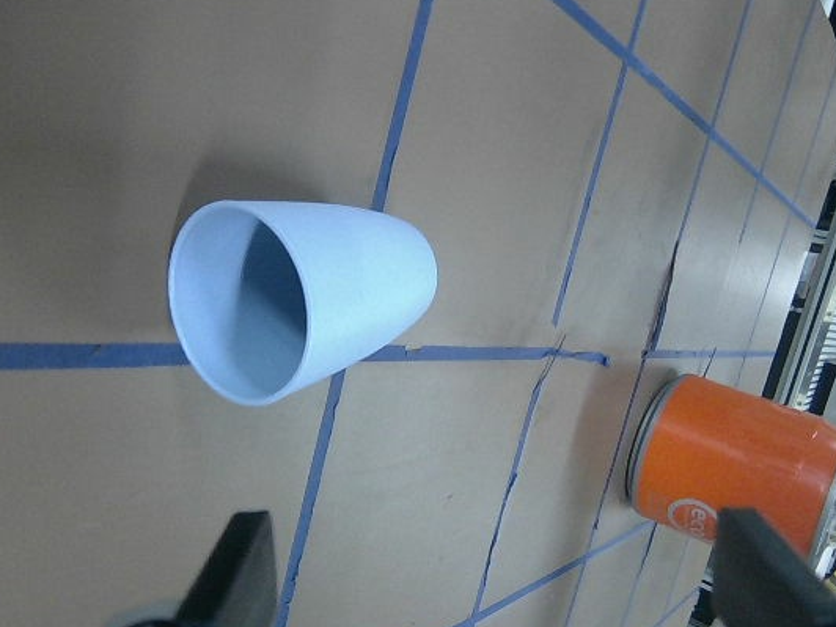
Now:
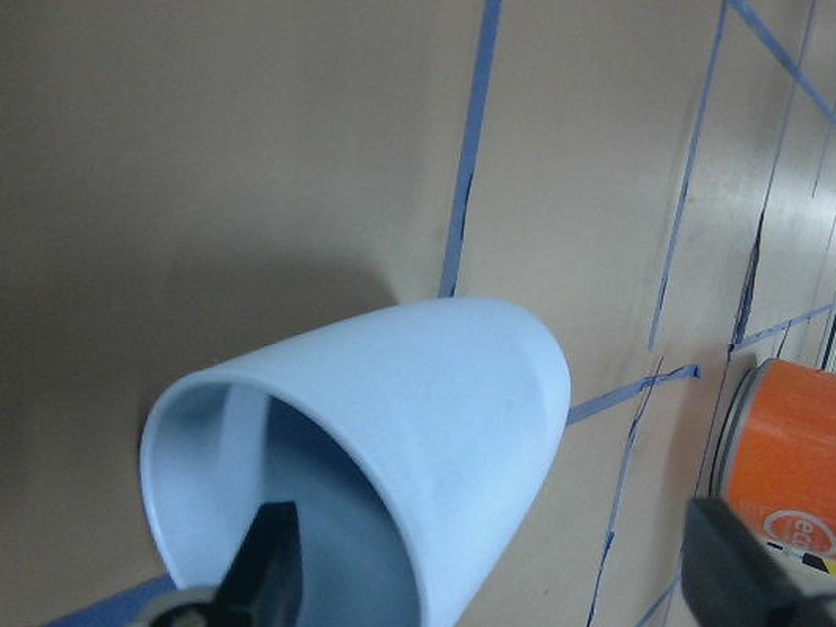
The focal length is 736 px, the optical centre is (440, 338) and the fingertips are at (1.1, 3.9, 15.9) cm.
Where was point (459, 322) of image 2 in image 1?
[367, 220]
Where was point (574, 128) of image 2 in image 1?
[481, 134]
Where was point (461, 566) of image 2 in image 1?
[333, 334]
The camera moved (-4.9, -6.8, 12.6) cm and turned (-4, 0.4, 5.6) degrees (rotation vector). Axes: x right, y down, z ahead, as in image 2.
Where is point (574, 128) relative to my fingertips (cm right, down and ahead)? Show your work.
Match in image 1: (481, 134)
Lens distortion: small
Without the rotation = (481, 134) rotated by (4, -0.4, -5.6) degrees = (454, 75)
Shift in x = 454 − 574 = -120 px
Pixels from centre = 454 − 440 = 14 px
Depth = (focal length × move right − pixels from centre × move ahead) / shift = (736 × (-4.9) − 14 × 12.6) / (-120) = (-3606.4 − 176.4) / (-120) = -3782.8 / (-120) = 31.5 cm
Right of the camera = (x − centre x) × depth / focal length = (574 − 440) × 31.5 / 736 = 5.7 cm
Down from the camera = (y − centre y) × depth / focal length = (128 − 338) × 31.5 / 736 = -9.0 cm
Offset = (right, down, depth) − fingertips = (5.7, -9.0, 31.5) − (1.1, 3.9, 15.9) = (4.6, -12.9, 15.6) cm
Is that point where the fingertips would close? no
